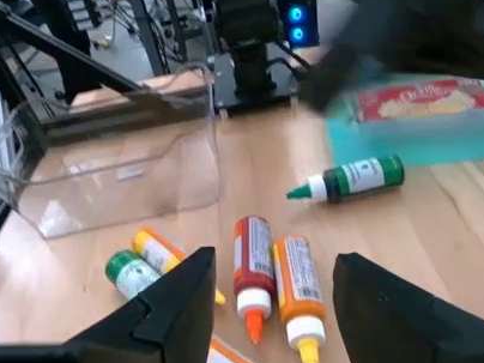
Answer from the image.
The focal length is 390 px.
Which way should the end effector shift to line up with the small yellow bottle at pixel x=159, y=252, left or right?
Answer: left
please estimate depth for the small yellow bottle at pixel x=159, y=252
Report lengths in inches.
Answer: 14.2
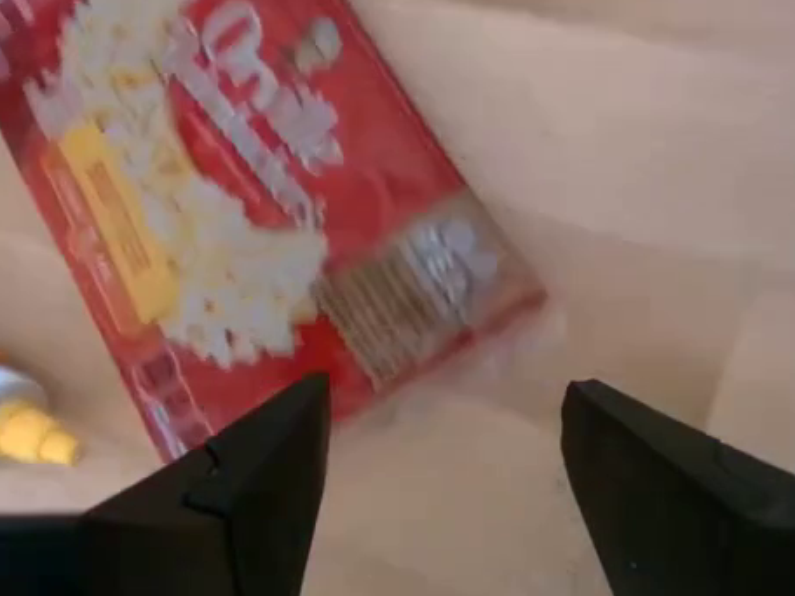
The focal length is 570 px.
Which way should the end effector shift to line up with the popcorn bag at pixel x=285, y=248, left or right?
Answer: left
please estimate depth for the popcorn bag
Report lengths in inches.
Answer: 5.3
